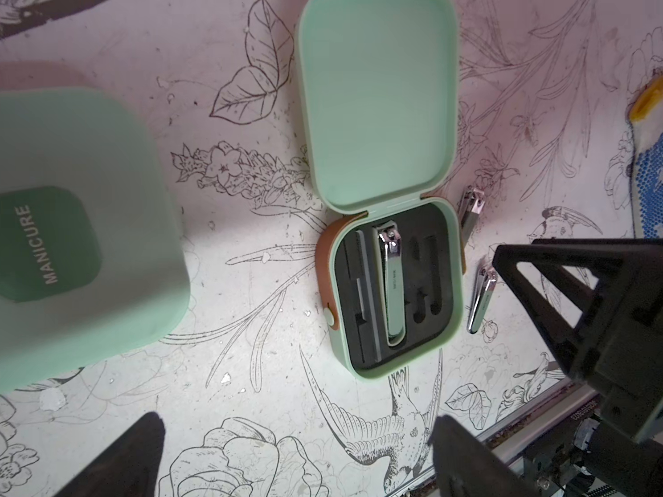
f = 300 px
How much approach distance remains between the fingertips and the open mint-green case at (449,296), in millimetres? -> About 133 millimetres
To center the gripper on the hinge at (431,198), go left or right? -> Right
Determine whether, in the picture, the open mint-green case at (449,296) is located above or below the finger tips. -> Above
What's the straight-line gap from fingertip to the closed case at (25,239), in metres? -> About 0.127 metres
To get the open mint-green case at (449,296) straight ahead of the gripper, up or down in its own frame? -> Down
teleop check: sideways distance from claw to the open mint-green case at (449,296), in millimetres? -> Right 115 millimetres
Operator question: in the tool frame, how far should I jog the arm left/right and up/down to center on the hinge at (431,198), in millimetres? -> Right 91 millimetres and up 32 millimetres
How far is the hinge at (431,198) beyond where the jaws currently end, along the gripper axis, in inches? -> About 5.5 inches
